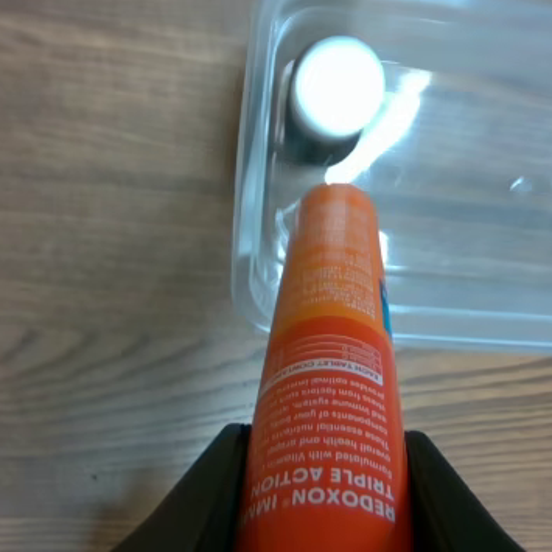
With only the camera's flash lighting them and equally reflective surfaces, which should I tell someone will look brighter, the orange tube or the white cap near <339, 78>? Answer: the orange tube
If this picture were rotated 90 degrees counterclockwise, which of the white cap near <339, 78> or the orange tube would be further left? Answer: the white cap
